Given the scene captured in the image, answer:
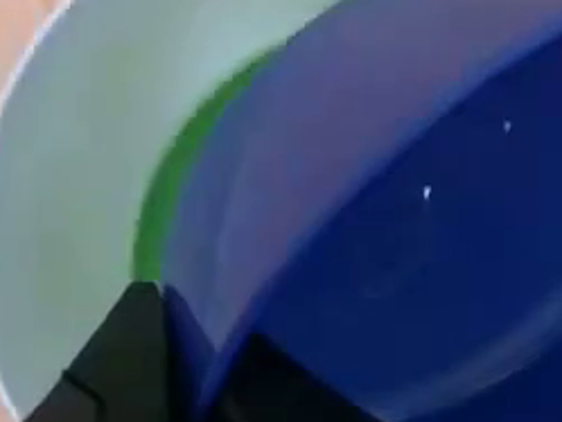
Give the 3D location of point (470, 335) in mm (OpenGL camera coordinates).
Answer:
(35, -24, -152)

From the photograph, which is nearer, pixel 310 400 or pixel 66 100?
pixel 310 400

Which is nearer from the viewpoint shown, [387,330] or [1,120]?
[387,330]

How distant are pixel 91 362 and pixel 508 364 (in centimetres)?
10.0

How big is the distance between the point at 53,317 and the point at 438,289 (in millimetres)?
111

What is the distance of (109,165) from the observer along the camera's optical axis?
20.4 centimetres

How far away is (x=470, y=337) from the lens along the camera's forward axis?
0.152 m

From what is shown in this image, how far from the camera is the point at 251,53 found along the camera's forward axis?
204 millimetres

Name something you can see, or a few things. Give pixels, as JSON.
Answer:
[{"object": "green bowl", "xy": [165, 197]}]

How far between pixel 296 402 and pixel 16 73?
0.489 ft

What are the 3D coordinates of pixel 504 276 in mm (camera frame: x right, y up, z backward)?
(40, -12, -150)

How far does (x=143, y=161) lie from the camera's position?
207 millimetres

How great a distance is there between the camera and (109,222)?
0.207m

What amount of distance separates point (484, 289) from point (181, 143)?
0.306ft

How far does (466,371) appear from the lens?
6.00 inches

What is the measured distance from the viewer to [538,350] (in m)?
0.153

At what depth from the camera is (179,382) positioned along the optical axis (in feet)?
0.271

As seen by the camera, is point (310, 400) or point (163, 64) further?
point (163, 64)
